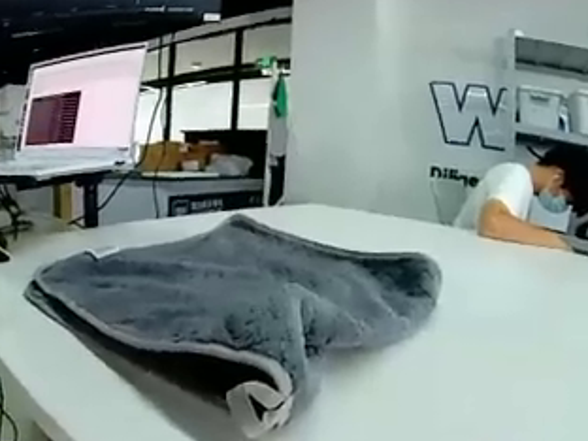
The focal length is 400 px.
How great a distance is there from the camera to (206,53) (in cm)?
422.1

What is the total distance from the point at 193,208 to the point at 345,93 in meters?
1.428

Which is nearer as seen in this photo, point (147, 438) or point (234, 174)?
point (147, 438)

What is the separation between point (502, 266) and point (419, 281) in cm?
36.6

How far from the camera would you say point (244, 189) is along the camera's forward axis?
284.0 cm

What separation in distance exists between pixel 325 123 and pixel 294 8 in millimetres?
1055

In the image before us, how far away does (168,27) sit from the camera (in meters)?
0.742

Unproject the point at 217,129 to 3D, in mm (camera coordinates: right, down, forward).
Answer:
(-794, -988, 4121)

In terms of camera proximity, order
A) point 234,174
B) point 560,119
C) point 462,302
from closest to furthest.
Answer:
point 462,302
point 560,119
point 234,174

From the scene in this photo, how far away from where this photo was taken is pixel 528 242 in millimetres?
1013

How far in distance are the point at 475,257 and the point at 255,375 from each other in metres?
0.671

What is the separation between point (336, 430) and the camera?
0.198 meters

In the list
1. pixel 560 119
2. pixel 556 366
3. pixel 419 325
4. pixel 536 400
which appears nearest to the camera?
pixel 536 400

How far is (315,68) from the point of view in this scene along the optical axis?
297.5 cm

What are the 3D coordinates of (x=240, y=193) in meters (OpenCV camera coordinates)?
(-0.382, -0.197, 2.831)

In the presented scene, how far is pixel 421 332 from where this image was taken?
0.347m

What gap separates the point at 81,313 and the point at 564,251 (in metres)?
1.196

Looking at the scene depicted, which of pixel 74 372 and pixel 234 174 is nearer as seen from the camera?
pixel 74 372

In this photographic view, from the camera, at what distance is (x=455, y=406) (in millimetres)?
225

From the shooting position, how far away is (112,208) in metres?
2.500

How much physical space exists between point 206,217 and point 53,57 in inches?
21.86

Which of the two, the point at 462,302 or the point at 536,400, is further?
the point at 462,302

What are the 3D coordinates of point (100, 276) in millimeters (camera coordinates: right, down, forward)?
(-195, 54, 366)
